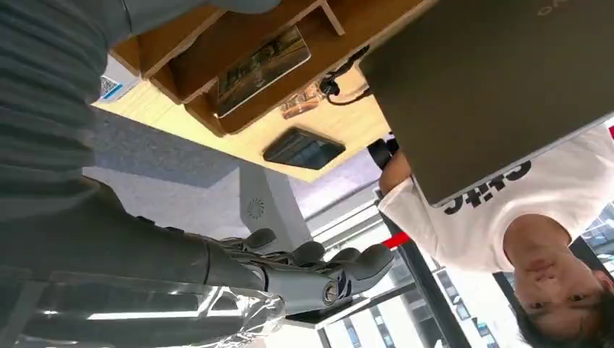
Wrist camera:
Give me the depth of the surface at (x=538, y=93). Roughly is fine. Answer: I'd estimate 0.2 metres.
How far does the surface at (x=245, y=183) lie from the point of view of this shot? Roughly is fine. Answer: About 1.4 metres.
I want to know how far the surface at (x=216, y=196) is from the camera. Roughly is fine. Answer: Approximately 2.2 metres.
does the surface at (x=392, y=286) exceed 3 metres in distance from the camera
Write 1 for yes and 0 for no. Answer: 1
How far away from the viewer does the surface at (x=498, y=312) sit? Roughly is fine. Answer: 3.0 metres, roughly.
